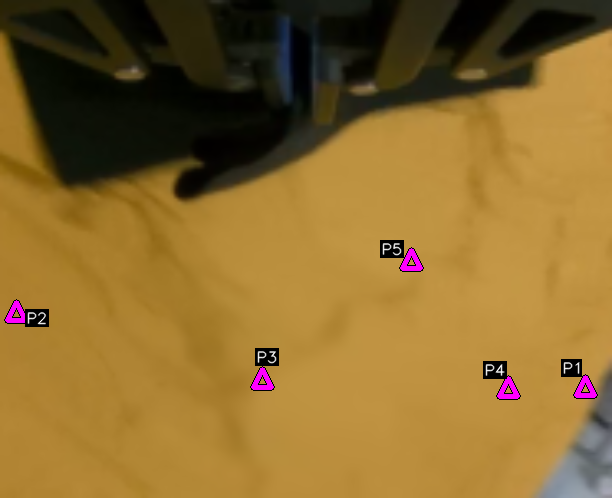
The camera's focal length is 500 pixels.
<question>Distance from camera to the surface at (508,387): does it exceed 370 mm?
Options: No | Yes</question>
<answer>Yes</answer>
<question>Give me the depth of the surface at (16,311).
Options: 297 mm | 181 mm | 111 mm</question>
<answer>297 mm</answer>
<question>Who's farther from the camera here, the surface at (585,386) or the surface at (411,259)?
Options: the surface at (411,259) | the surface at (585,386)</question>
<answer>the surface at (585,386)</answer>
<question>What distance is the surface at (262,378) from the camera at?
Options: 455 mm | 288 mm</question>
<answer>455 mm</answer>
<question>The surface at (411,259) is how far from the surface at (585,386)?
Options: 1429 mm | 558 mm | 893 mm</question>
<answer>893 mm</answer>
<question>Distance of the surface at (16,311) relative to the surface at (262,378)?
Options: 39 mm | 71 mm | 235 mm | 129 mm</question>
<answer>235 mm</answer>
